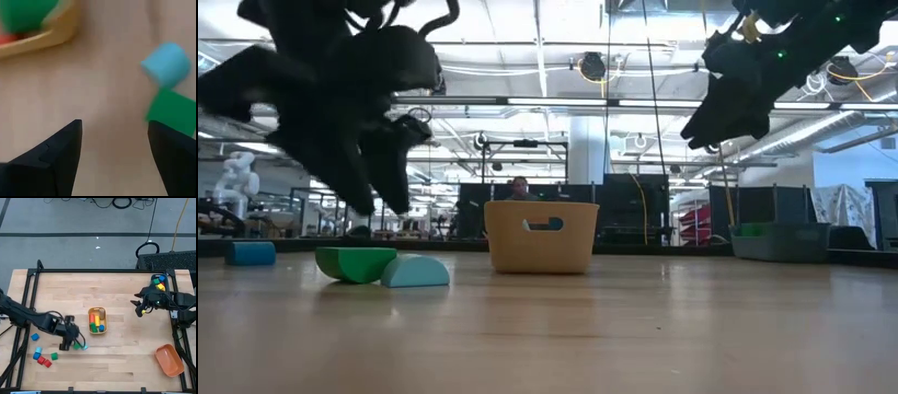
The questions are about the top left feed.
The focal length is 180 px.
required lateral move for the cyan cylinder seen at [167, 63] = right
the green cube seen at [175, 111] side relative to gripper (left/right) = right
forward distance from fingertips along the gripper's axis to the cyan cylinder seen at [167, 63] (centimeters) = 4.9
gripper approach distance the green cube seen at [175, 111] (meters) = 0.028
